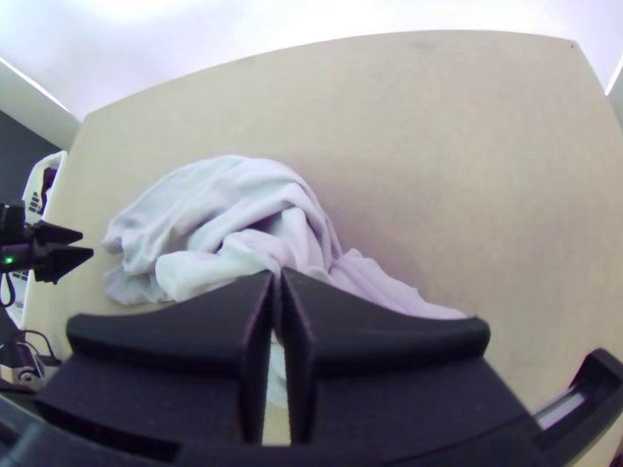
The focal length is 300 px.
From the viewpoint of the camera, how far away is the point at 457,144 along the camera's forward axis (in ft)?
1.00

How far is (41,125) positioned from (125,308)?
1.40 m

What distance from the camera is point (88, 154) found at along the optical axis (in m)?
0.57

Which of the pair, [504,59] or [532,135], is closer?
[532,135]

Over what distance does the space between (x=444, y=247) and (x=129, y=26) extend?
77.6cm

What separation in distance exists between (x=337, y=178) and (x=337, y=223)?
55mm

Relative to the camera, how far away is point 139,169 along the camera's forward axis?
468 millimetres

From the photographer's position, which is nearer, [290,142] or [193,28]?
[290,142]

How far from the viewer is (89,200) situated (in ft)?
1.66

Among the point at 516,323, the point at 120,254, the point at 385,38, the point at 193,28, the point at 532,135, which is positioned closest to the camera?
the point at 516,323

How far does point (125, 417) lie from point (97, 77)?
1022 mm

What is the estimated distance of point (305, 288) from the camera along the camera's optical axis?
0.254 feet

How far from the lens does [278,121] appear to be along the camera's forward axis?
0.39 meters

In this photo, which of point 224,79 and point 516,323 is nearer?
point 516,323

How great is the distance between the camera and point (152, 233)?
33.6cm

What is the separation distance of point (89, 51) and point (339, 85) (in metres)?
0.74

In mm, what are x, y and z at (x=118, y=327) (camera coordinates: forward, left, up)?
(38, 30, -16)

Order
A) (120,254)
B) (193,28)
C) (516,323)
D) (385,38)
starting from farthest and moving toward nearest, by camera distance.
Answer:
(193,28) → (120,254) → (385,38) → (516,323)

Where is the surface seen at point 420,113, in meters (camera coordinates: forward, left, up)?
(0.330, -0.139, 0.144)

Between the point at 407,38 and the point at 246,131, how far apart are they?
294 millimetres

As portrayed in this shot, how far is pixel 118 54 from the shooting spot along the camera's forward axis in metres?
0.56

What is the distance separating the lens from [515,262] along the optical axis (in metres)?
0.26

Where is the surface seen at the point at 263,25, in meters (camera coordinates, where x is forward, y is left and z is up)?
(0.502, 0.091, 0.431)
